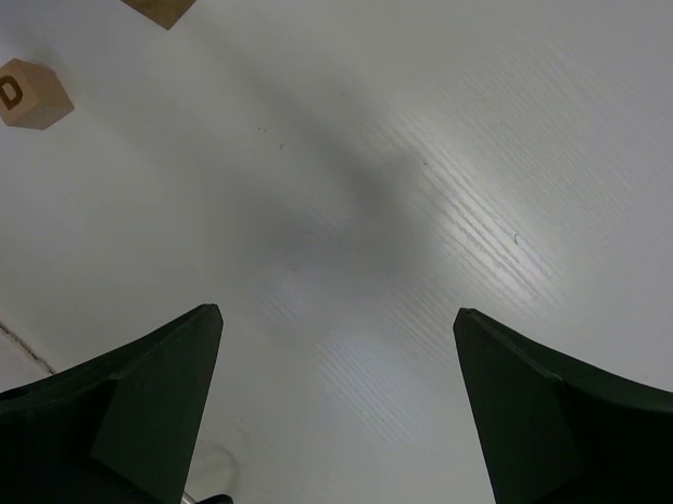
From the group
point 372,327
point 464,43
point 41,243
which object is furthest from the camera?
point 41,243

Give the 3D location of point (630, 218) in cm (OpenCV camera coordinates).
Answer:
(17.8, -2.0, 25.4)

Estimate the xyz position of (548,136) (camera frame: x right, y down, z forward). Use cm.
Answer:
(12.6, -6.9, 25.2)

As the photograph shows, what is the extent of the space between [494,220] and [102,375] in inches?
9.25

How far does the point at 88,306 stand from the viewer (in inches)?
12.43

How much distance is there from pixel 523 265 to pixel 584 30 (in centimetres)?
13.9

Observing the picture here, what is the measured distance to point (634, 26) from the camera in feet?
0.774

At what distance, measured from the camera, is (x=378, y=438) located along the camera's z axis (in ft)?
0.994

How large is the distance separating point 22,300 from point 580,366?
372 mm

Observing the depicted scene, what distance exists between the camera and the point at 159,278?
30.4cm

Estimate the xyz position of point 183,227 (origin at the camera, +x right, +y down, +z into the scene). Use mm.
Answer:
(-105, -17, 294)

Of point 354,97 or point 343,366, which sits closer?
point 354,97

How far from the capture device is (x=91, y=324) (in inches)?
12.52

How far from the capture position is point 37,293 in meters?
0.319

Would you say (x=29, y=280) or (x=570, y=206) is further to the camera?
(x=29, y=280)

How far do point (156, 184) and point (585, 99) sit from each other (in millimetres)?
275

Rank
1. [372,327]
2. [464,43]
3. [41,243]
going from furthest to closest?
[41,243] > [372,327] > [464,43]

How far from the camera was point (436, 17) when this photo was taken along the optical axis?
0.249 meters

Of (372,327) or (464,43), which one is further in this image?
(372,327)

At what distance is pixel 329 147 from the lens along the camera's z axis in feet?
0.890

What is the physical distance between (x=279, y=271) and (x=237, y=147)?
0.086 m

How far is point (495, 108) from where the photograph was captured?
0.831 feet

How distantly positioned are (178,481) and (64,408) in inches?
2.32
